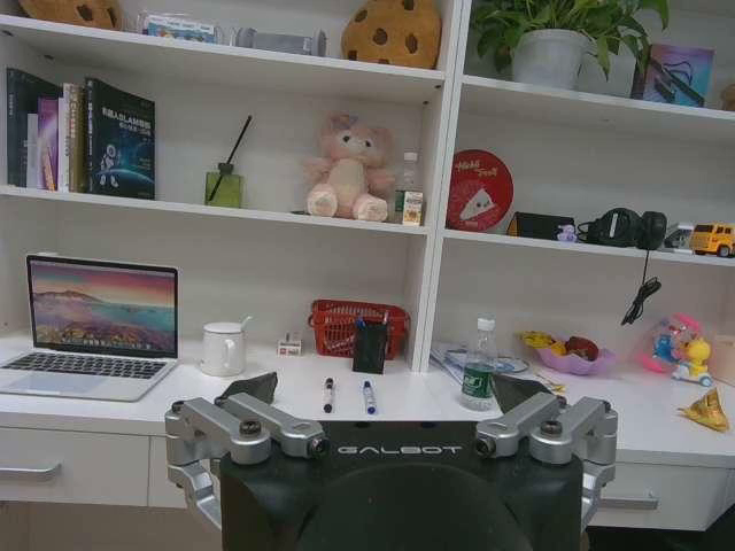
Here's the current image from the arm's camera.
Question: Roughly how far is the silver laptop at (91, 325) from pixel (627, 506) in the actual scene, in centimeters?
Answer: Roughly 109.1 centimeters.

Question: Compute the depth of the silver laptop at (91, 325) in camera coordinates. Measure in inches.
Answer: Roughly 36.8 inches.

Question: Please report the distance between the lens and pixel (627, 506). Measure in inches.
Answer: Roughly 30.9 inches.

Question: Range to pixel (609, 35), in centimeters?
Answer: Roughly 103.8 centimeters.

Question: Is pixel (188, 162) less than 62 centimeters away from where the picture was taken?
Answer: No.

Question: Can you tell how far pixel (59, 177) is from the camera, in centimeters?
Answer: Roughly 102.4 centimeters.

